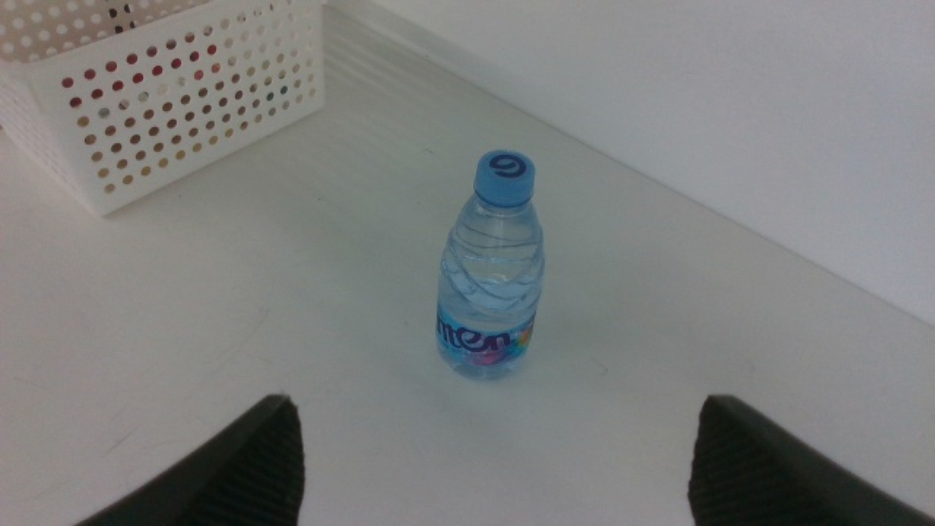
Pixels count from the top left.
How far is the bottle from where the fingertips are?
It measures 9.6 inches.
